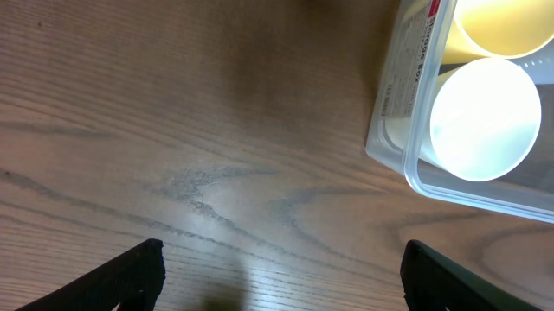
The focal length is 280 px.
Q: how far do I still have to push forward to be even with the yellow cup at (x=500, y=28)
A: Approximately 141 millimetres.
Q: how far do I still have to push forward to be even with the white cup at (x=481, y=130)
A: Approximately 104 millimetres.
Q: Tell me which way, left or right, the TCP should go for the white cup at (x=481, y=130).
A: Right.
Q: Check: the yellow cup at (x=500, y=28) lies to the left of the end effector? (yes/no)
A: No.
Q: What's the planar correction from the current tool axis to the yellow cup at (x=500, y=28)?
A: 153 millimetres right and 68 millimetres up.
